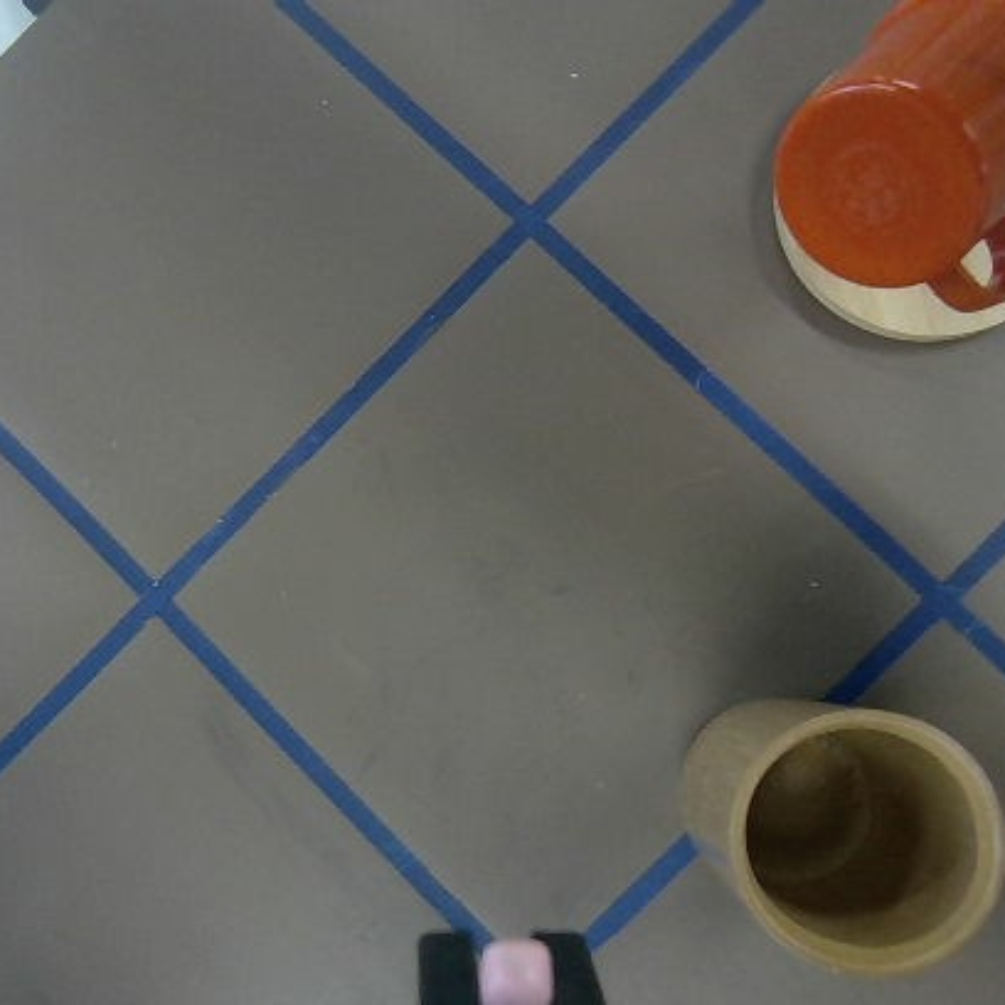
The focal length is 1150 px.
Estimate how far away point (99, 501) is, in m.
0.516
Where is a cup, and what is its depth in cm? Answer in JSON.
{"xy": [851, 823], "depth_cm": 45.8}
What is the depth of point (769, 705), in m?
0.432
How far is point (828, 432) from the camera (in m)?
0.484
